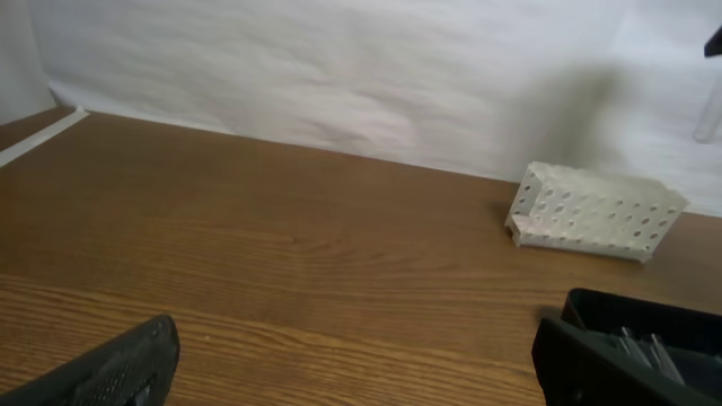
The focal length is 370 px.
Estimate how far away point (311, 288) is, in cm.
34.7
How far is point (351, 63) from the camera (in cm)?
56.1
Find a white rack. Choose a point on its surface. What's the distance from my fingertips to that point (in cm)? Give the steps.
Where the fingertips would meet: pixel (354, 338), depth ~ 9.7 cm
White rack: pixel (582, 210), depth ~ 44.0 cm
Forward = object depth - fingertip depth = 44.0 - 9.7 = 34.3 cm
Right of the fingertips ~ 27.7 cm
Down from the fingertips ~ -2.8 cm
Total distance = sqrt(forward**2 + right**2 + down**2) = sqrt(34.3**2 + 27.7**2 + (-2.8)**2) = 44.2 cm
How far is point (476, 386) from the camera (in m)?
0.28
